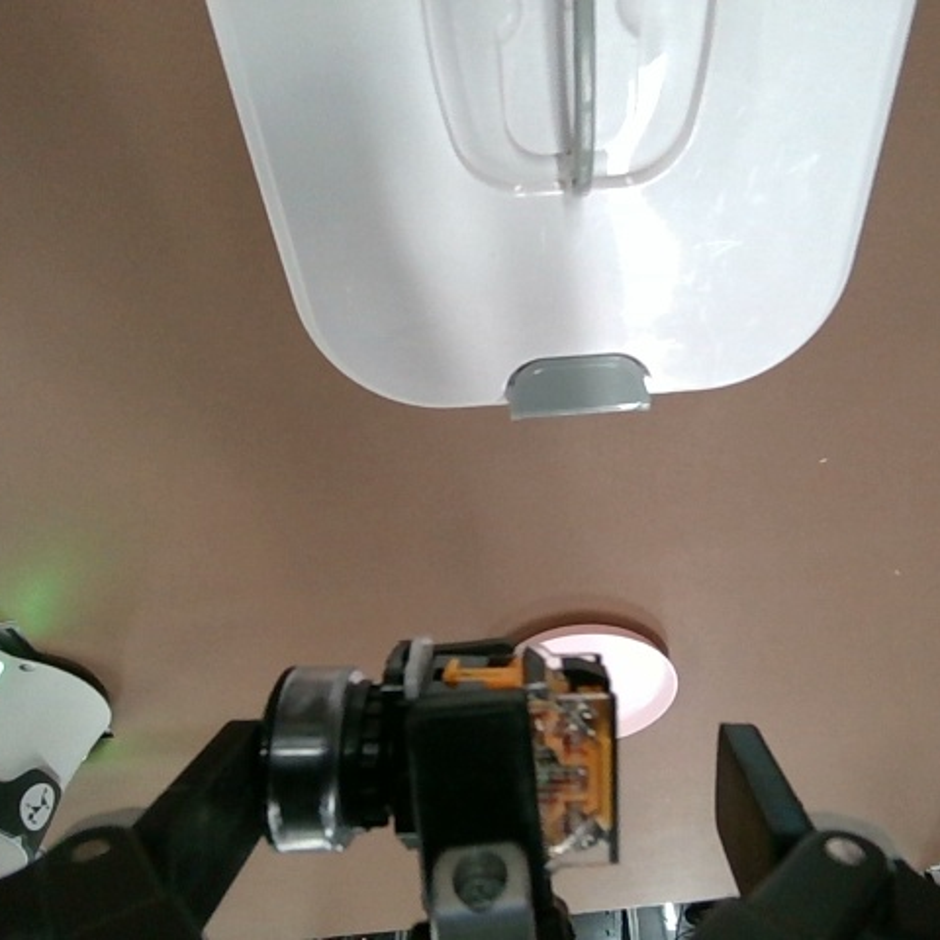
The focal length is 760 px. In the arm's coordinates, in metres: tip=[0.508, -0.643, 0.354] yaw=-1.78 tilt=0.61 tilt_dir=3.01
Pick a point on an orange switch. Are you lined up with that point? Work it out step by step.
Orange switch: at (578, 752)
Going straight down, the gripper lands at: (485, 317)
Offset right in the picture ≈ 0.019 m
Offset up in the picture ≈ 0.008 m, ignoring height (the point only appears below the landing spot because of the viewpoint)
Picture right, in the arm's axes = (cos(yaw), sin(yaw)) = (cos(-1.78), sin(-1.78)) = (-0.208, -0.978)
Picture up, in the arm's axes = (-sin(yaw), cos(yaw)) = (0.978, -0.208)
Move = offset right × picture right + offset up × picture up = 0.019 × (-0.208, -0.978) + 0.008 × (0.978, -0.208) = (0.004, -0.020) m
Target = tip + move = (0.508, -0.643) + (0.004, -0.020) = (0.512, -0.663) m
Distance to move = √(0.004² + (-0.020)²) = 0.02040 m
Lined up (within 0.02 m)? 0.02040 ≥ 0.02, so no
